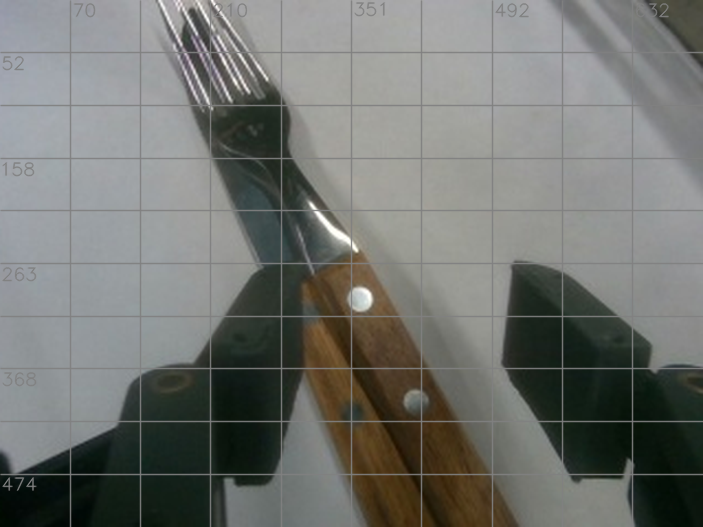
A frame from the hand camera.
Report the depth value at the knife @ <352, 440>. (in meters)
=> 0.114 m
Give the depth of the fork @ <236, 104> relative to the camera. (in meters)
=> 0.153 m
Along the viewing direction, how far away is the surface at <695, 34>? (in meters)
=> 0.146 m
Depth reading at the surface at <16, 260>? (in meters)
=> 0.141 m
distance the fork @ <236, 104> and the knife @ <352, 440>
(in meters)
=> 0.107 m
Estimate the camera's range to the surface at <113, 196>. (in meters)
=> 0.146 m
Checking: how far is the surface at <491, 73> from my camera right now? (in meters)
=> 0.155 m
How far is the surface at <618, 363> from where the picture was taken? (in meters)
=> 0.066 m
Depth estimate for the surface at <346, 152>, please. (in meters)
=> 0.149 m
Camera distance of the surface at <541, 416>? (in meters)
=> 0.083 m
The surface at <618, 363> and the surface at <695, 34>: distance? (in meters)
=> 0.137 m
